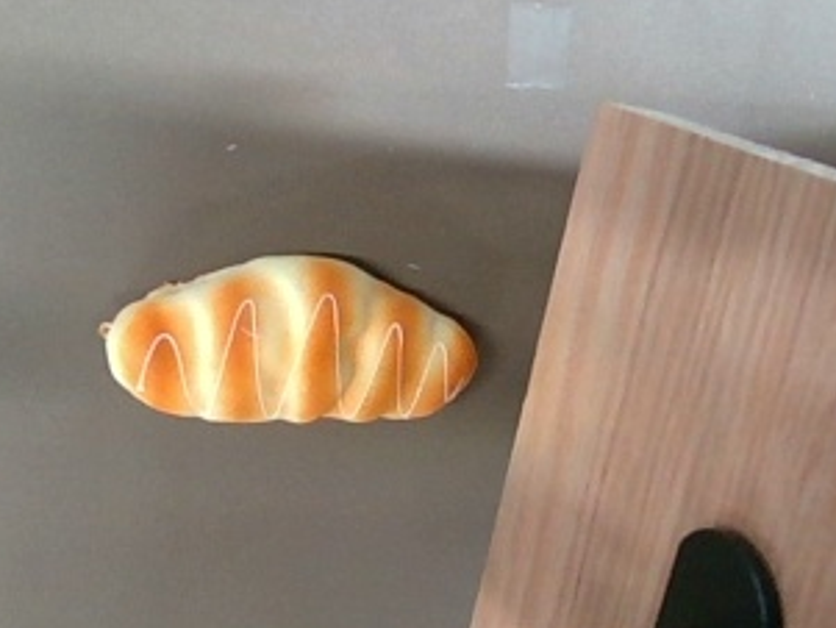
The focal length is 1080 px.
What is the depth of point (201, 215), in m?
0.388
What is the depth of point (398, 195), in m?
0.406
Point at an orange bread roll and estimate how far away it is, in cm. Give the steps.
Location: (281, 334)
Endpoints: (106, 339), (467, 339)
Span in pixels = 467 - 106 = 361 px
Real span ≈ 13.1 cm
Depth = focal length · real span / span in pixels = 1080 · 13.1 / 361 = 39.2 cm
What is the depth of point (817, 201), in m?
0.161
